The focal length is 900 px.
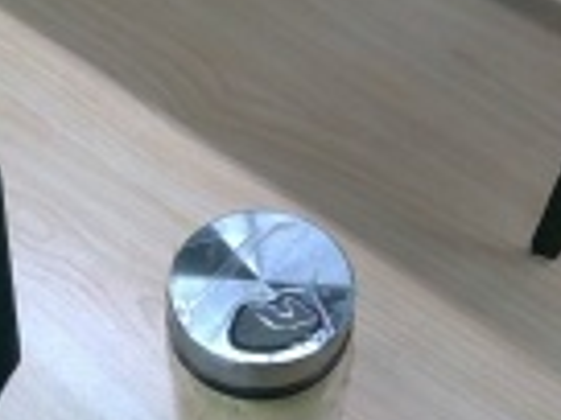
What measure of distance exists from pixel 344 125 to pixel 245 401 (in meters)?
0.231

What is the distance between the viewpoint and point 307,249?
28.4 centimetres

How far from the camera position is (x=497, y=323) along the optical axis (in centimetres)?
40.3

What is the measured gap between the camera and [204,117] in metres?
0.478

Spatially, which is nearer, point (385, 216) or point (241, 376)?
point (241, 376)

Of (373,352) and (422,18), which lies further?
(422,18)

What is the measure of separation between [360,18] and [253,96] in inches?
3.77

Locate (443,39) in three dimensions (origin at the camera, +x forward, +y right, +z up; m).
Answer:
(0.527, 0.098, 0.103)

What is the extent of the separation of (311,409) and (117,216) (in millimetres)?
180

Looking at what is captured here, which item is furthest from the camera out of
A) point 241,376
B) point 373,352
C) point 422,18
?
point 422,18

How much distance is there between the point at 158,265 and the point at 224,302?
5.92 inches

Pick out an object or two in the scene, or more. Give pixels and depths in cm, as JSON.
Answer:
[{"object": "jar", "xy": [257, 360], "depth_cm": 26.2}]

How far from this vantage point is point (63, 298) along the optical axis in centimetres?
40.5

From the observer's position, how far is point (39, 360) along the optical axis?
15.18 inches

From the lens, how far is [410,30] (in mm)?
532

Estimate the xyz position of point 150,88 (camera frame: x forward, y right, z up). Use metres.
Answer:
(0.490, -0.070, 0.067)

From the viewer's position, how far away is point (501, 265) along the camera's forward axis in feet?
1.391

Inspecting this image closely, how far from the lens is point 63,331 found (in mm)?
395
